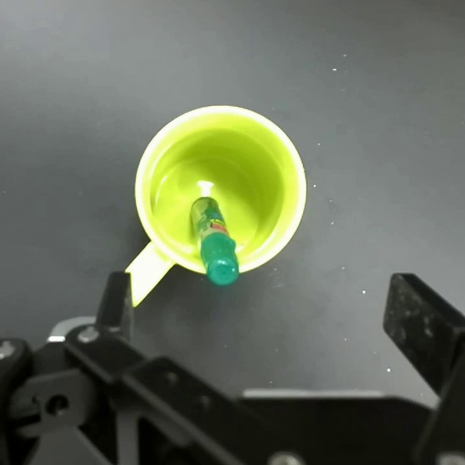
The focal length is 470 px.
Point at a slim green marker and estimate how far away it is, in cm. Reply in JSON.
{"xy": [218, 256], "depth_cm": 21.0}
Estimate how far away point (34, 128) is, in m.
0.337
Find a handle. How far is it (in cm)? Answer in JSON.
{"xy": [149, 267], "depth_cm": 25.2}
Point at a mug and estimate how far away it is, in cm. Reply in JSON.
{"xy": [221, 155], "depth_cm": 32.0}
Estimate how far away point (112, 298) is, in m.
0.137
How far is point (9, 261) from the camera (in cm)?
33.2
